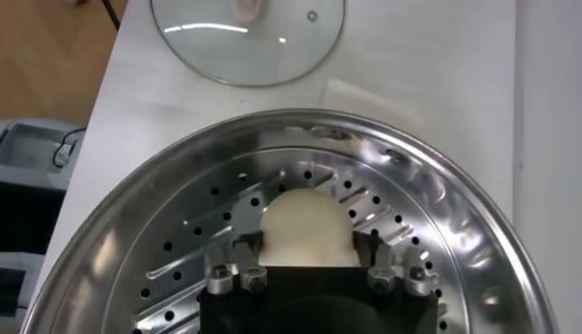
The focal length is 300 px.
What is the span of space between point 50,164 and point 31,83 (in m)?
0.444

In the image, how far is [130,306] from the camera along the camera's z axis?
21.3 cm

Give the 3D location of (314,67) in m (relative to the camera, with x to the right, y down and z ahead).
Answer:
(0.028, -0.144, 0.426)

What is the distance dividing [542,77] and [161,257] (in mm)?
582

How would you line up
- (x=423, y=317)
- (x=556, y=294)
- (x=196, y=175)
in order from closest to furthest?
(x=423, y=317)
(x=196, y=175)
(x=556, y=294)

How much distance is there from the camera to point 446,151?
429 mm

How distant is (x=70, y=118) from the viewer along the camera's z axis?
1.068 meters

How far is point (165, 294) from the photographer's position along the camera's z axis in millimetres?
224

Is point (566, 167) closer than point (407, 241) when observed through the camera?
No

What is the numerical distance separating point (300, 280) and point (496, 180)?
15.89 inches

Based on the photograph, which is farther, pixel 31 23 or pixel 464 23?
pixel 31 23

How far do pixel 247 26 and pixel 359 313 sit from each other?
15.98 inches

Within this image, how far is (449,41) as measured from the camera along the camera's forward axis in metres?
0.464

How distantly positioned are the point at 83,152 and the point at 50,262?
13.7 centimetres

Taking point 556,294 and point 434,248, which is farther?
point 556,294

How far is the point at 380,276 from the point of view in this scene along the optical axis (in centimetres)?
14.9

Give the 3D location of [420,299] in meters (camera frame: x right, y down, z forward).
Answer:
(0.061, 0.064, 0.144)

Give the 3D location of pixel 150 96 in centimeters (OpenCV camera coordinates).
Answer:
(-19.4, -9.6, 39.8)

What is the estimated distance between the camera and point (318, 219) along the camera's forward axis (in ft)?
0.736

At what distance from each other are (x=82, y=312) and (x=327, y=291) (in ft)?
0.505

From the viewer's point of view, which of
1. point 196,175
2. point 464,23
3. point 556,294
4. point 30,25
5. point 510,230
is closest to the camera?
point 510,230

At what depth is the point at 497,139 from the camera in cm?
44.3

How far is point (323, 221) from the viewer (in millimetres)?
224
